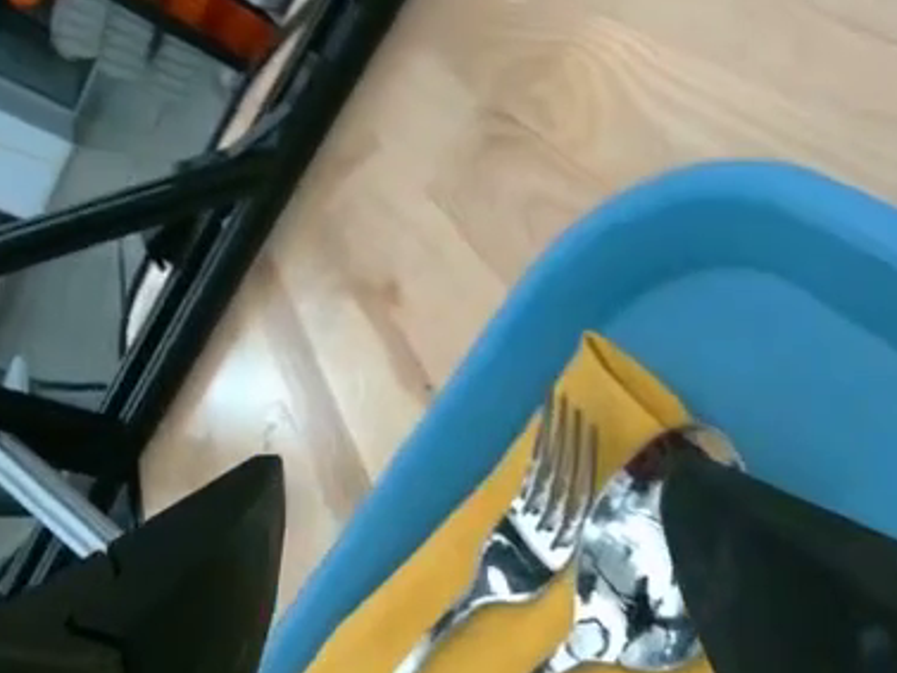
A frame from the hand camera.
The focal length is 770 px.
Q: Determine how far the end effector tips are from the spoon. Measure in cm. Return JSON.
A: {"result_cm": 8.5}
Q: Does the fork at (531, 541) appear on the right-hand side relative to the gripper? Return JSON.
A: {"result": true}
Q: What advance is still needed to bring the fingertips level with the fork at (531, 541), in cm? Return JSON.
A: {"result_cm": 8.4}
